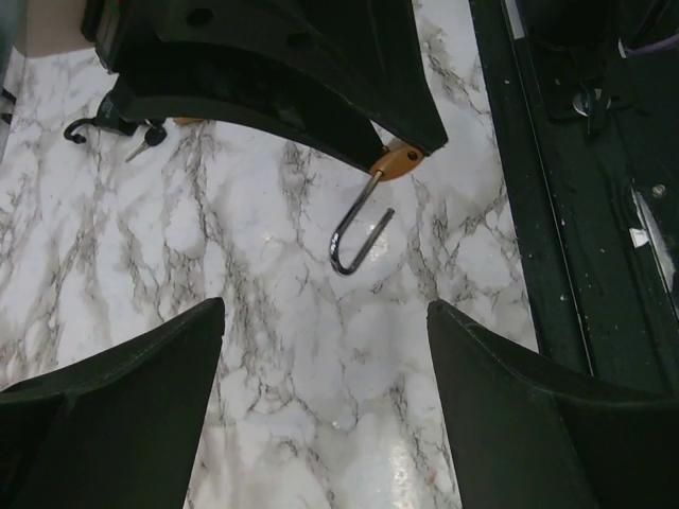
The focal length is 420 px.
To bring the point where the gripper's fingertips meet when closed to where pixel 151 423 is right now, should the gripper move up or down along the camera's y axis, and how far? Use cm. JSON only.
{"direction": "down", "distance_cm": 1.9}

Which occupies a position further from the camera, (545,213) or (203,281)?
(203,281)

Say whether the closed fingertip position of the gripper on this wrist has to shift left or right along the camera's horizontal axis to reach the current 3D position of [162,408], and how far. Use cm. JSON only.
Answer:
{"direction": "left", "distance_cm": 3.7}

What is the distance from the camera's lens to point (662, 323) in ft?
0.992

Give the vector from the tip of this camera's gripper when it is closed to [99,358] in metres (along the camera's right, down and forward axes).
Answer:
(-0.049, 0.004, -0.055)

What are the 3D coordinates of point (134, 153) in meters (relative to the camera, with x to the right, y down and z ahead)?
(-0.259, -0.132, 0.513)

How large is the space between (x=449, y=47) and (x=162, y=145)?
350mm

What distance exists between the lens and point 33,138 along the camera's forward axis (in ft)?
1.907

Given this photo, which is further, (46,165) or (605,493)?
(46,165)

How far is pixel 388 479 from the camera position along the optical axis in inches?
12.50

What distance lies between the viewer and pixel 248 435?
35.8 cm

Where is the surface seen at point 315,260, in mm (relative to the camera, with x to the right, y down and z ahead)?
(-25, 1, 397)

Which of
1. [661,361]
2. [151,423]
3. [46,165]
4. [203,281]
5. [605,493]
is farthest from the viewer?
[46,165]

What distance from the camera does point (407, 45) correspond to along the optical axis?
0.164m

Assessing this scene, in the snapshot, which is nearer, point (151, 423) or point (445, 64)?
point (151, 423)

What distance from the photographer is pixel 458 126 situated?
403mm

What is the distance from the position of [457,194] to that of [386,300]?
118 mm

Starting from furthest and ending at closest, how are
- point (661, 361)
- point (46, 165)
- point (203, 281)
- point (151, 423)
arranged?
1. point (46, 165)
2. point (203, 281)
3. point (661, 361)
4. point (151, 423)

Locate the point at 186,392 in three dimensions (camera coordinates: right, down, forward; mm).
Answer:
(-43, 37, 114)

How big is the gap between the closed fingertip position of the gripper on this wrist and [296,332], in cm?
23.6

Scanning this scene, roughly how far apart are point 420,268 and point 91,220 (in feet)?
1.300

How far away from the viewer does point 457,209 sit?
0.375 m

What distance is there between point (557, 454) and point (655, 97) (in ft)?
1.375

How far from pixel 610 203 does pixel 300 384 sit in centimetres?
30.2

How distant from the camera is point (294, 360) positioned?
369 millimetres

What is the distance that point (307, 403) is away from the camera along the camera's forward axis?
13.93 inches

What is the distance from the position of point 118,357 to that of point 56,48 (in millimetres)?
100
